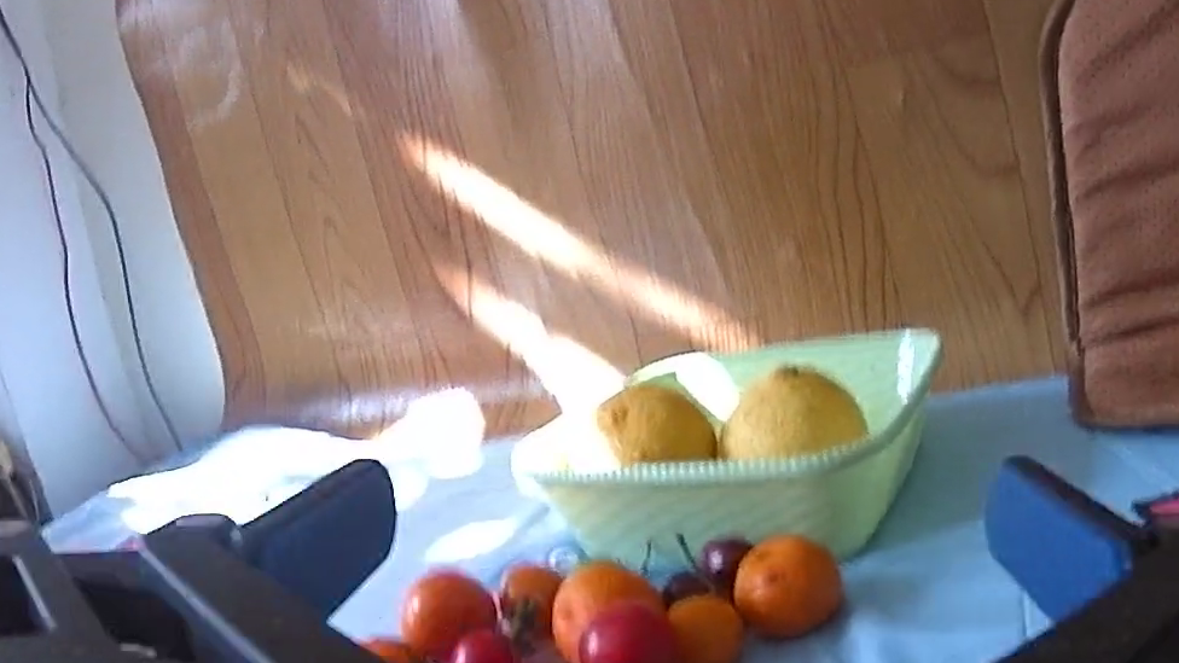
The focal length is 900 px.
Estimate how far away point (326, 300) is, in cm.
69.3
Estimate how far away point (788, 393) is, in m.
0.388
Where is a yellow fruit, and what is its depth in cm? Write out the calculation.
Position in the image: (791, 412)
Edges: (727, 421), (854, 402)
Size in pixels = √((854 - 727)² + (421 - 402)²) = 128 px
Physical size ≈ 5.7 cm
Depth = focal length · physical size / size in pixels = 900 · 5.7 / 128 = 40.1 cm
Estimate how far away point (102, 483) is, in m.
0.729
